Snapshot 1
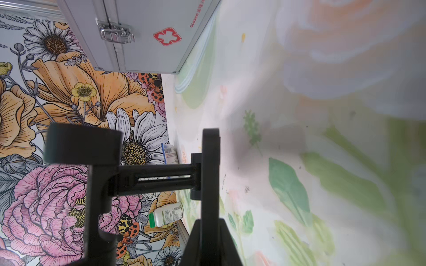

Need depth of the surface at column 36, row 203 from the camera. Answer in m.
Seen from the camera, the surface at column 36, row 203 lies at a depth of 0.453 meters.

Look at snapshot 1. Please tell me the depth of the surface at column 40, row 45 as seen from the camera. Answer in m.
The surface at column 40, row 45 is at a depth of 0.445 meters.

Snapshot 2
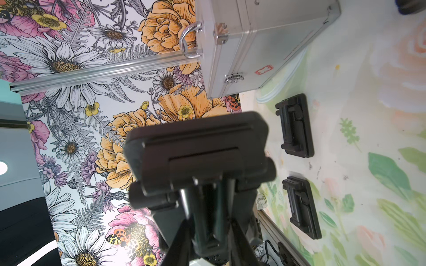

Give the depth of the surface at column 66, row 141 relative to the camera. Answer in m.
Along the camera's viewing axis, the surface at column 66, row 141 is 0.666 meters out.

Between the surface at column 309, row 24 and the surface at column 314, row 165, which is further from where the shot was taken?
Between the surface at column 314, row 165 and the surface at column 309, row 24, the object deeper in the scene is the surface at column 314, row 165.

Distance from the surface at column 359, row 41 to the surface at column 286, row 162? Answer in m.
The surface at column 359, row 41 lies at a distance from the surface at column 286, row 162 of about 0.264 meters.

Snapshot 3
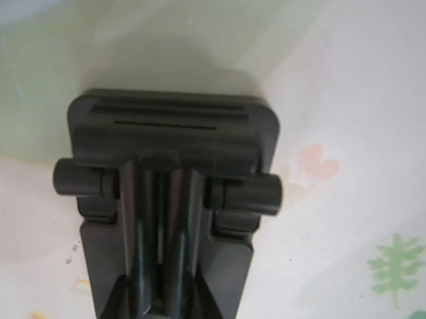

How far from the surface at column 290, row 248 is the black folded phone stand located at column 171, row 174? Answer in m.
The black folded phone stand located at column 171, row 174 and the surface at column 290, row 248 are 0.083 meters apart.

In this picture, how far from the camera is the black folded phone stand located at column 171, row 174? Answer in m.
The distance between the camera and the black folded phone stand located at column 171, row 174 comes out to 0.067 meters.

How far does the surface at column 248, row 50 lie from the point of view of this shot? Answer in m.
In this image, the depth of the surface at column 248, row 50 is roughly 0.081 meters.

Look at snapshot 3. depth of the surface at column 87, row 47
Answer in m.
The distance from the camera to the surface at column 87, row 47 is 0.073 meters.

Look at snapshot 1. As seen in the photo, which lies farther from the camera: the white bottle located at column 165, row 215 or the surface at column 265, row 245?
Comparing the surface at column 265, row 245 and the white bottle located at column 165, row 215, the more distant object is the white bottle located at column 165, row 215.

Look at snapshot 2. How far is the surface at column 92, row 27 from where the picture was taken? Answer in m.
Judging by eye, the surface at column 92, row 27 is 0.444 meters from the camera.

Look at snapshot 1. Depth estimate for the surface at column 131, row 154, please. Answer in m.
From the lens, the surface at column 131, row 154 is about 0.561 meters away.

